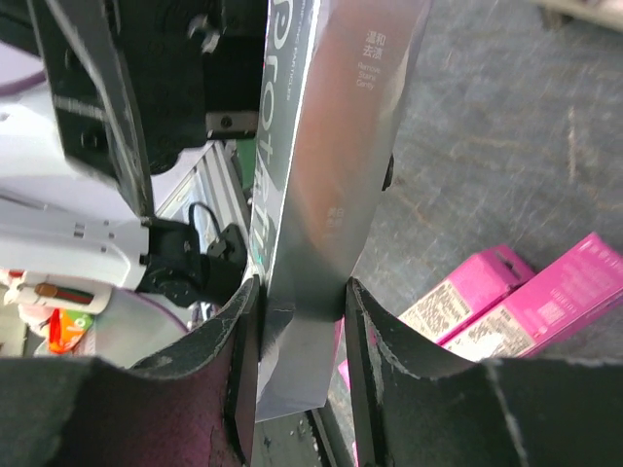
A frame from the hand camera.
Is the camera closer to the spot at pixel (x=400, y=152) than to the spot at pixel (x=603, y=60)? Return a boolean.
Answer: False
The spot at pixel (x=298, y=243) vs the spot at pixel (x=377, y=384): is the first one nearer the camera? Return a boolean.
Answer: False
Camera-to-spot at pixel (x=319, y=377) range? Answer in meters. Leave out the unit.
Answer: 0.155
Does the spot at pixel (x=395, y=58) or the spot at pixel (x=142, y=431) sit farther from the camera?
Answer: spot at pixel (x=395, y=58)
The spot at pixel (x=142, y=431) and the spot at pixel (x=319, y=377): distance? Answer in meters. Leave out the unit.
Answer: 0.115
how far away is the spot at pixel (x=395, y=58) from the spot at pixel (x=298, y=243)
Answer in meters. Leave out the unit.
Answer: 0.065
